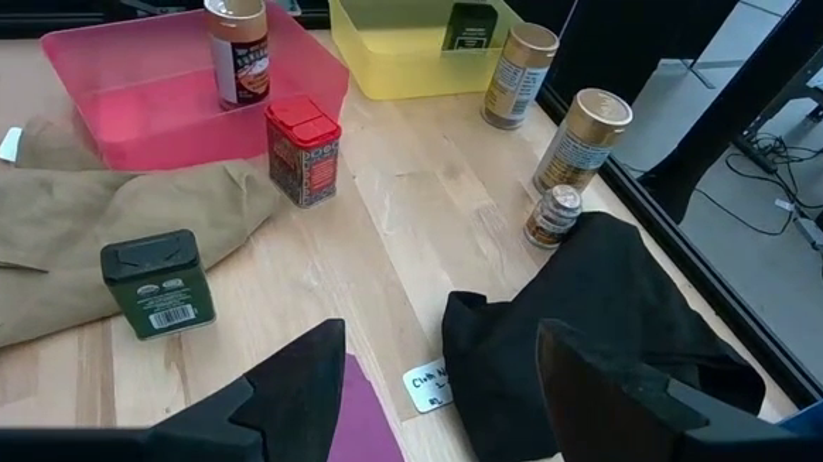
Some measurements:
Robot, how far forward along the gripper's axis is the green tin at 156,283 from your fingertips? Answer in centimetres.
Looks like 18.1 centimetres.

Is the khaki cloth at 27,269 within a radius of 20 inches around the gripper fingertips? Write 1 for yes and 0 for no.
1

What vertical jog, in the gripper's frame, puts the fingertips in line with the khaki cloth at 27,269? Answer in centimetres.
Move the gripper 7.8 centimetres down.

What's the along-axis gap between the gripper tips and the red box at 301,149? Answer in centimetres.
Roughly 30.6 centimetres.

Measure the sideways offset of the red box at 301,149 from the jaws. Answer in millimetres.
From here, 94 millimetres to the left.

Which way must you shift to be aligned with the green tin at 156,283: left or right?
That's left.

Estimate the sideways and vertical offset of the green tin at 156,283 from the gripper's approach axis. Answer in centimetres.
Shift 17.1 centimetres to the left and 6.7 centimetres down.

